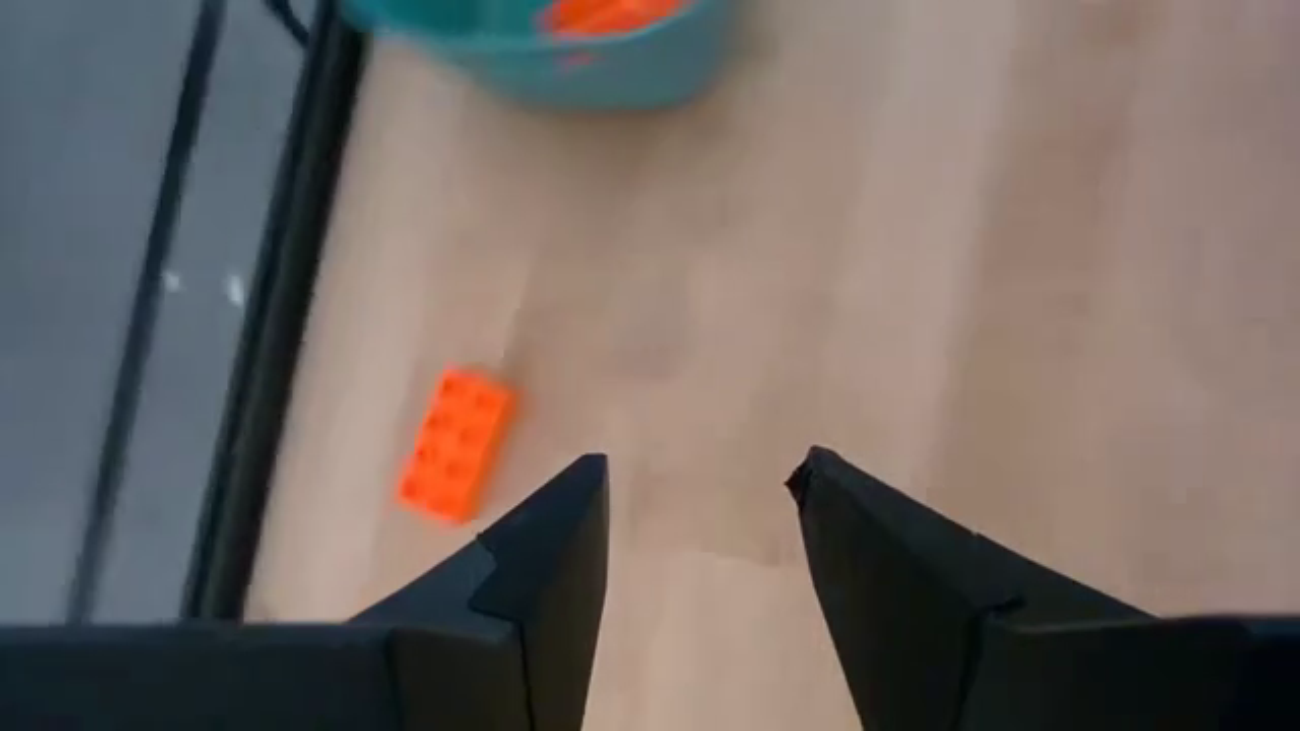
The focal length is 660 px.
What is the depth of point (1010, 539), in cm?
24.5
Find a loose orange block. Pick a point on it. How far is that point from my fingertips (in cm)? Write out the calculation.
Where the fingertips would meet: at (716, 487), depth: about 11.0 cm
Loose orange block: at (456, 441), depth: about 28.1 cm
Ahead = object depth - fingertip depth = 28.1 - 11.0 = 17.1 cm
Right of the fingertips: about -9.5 cm
Down from the fingertips: about 1.1 cm
Total distance = sqrt(ahead^2 + right^2 + down^2) = sqrt(17.1^2 + (-9.5)^2 + 1.1^2) = 19.6 cm
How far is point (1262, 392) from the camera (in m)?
0.23
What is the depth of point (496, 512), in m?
0.29
